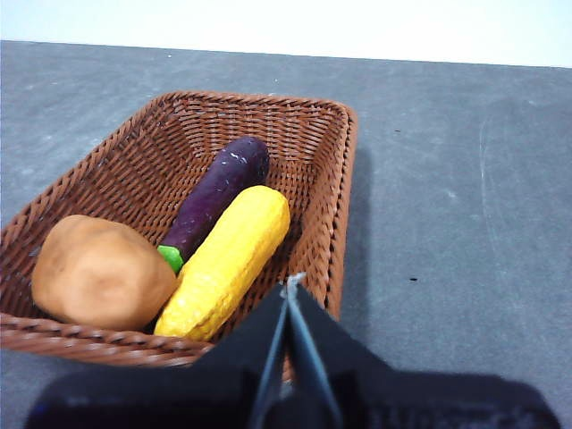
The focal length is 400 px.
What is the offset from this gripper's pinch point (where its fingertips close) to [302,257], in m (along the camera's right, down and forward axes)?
(0.006, 0.003, 0.129)

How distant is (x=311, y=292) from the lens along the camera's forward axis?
0.670 ft

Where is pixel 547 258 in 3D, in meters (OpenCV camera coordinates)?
(0.192, 0.034, 0.306)

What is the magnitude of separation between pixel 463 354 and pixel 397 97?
0.400 meters

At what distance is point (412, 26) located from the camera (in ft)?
2.154

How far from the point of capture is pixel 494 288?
0.928ft

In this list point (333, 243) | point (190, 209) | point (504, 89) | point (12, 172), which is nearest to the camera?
point (333, 243)

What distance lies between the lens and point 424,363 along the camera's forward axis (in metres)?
0.237

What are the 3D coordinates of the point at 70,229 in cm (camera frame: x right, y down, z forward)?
(-11.5, 0.8, 20.9)

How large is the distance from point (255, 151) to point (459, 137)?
26.3 cm

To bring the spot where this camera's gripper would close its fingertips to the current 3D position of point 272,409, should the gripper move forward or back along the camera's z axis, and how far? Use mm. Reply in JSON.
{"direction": "back", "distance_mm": 40}

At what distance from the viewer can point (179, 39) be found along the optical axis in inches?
28.44

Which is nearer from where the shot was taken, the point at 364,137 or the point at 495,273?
the point at 495,273

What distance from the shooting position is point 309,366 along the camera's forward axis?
0.294ft

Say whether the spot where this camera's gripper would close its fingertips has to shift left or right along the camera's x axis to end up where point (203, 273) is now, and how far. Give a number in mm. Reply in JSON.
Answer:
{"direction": "left", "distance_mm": 49}

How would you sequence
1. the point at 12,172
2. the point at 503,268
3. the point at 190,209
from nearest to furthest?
the point at 190,209 < the point at 503,268 < the point at 12,172

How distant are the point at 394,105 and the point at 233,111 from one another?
0.809 ft

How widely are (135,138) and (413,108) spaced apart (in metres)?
0.355

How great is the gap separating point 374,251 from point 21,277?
231mm

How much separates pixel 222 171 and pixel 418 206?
0.578ft

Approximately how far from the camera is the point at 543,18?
0.622 meters

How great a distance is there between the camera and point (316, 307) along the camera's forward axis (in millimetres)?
108

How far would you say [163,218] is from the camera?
32.3 centimetres

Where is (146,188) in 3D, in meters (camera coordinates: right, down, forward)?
(-0.123, -0.021, 0.337)

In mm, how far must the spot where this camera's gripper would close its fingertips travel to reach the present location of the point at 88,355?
98

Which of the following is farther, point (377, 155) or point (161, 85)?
point (161, 85)

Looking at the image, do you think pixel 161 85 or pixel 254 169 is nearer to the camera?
pixel 254 169
